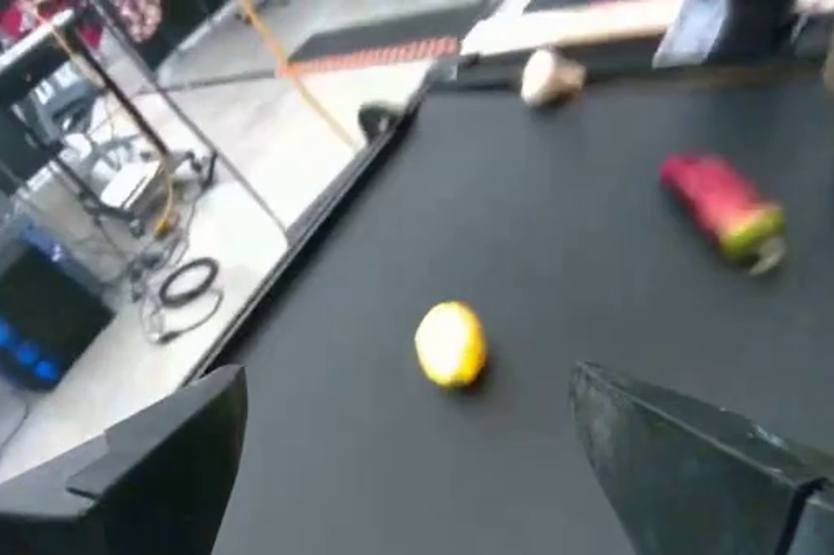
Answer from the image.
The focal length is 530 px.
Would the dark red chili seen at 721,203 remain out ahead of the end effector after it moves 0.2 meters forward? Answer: Yes
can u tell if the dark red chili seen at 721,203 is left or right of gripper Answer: Pretty sure it's right.
